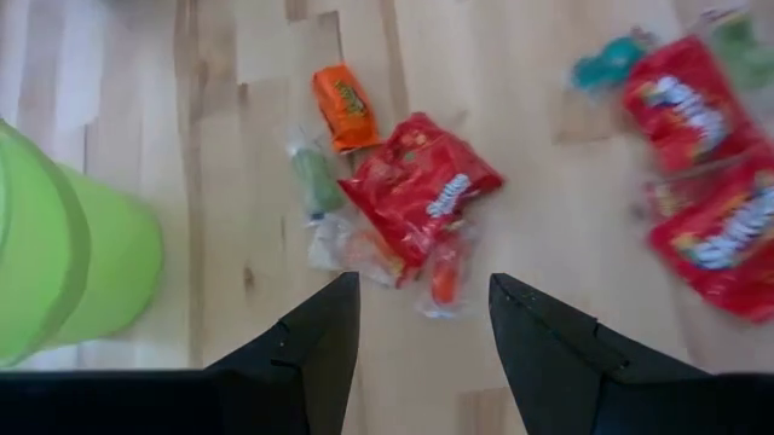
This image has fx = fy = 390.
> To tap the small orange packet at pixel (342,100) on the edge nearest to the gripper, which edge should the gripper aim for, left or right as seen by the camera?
right
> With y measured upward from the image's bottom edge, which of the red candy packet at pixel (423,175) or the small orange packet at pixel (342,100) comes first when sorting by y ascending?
the red candy packet
